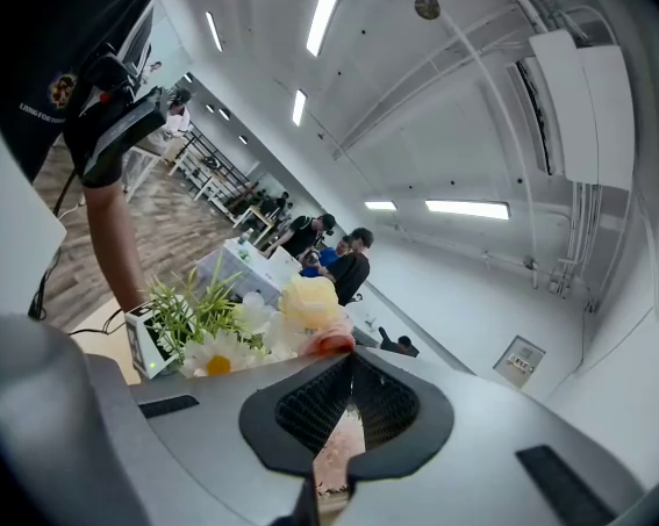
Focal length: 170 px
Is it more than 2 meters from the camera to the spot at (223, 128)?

yes

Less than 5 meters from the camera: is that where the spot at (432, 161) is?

yes

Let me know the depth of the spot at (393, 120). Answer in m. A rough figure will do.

2.05 meters

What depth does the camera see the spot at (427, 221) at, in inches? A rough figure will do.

132 inches

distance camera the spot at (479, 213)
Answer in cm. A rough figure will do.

149 centimeters

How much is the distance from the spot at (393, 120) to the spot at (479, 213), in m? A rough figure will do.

1.80 meters

